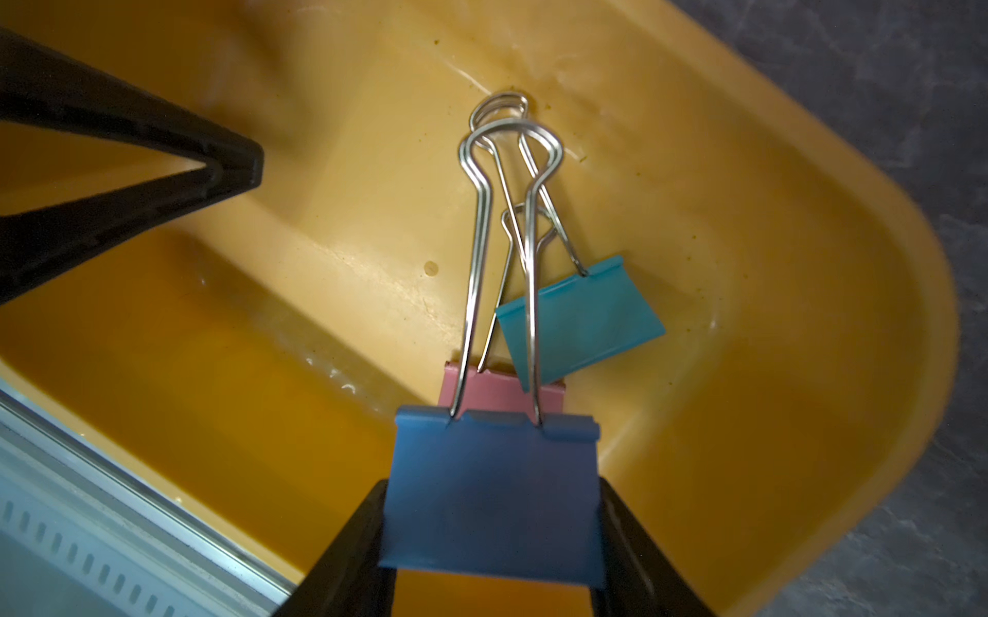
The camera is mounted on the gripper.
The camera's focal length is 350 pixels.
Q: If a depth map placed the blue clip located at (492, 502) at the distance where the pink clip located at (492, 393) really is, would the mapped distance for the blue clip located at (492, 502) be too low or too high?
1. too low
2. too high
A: 2. too high
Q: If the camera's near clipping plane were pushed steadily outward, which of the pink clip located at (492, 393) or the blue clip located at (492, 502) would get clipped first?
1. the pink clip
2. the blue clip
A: 2. the blue clip
